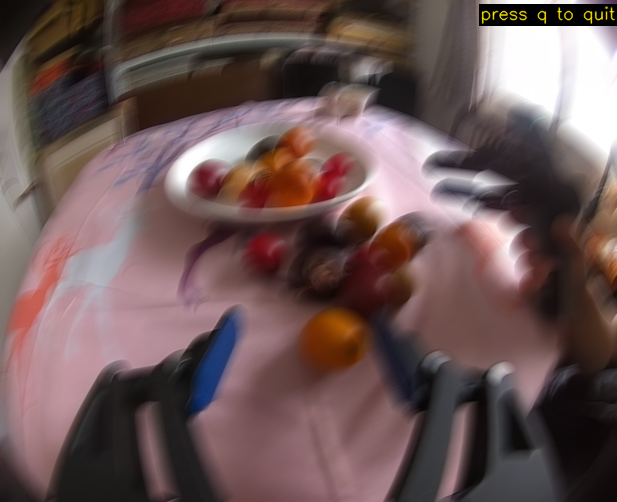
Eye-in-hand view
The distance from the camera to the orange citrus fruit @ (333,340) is 12 cm.
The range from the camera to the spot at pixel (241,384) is 13 cm.
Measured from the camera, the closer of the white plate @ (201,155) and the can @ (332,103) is the white plate.
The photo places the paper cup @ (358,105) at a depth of 52 cm.
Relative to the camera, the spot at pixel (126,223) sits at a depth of 23 cm.
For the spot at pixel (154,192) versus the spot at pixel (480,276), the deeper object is the spot at pixel (154,192).
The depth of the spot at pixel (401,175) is 33 cm.
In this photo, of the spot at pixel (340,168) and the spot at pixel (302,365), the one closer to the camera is the spot at pixel (302,365).
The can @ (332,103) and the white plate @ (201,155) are 38 cm apart.
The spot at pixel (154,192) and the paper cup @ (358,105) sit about 52 cm from each other.
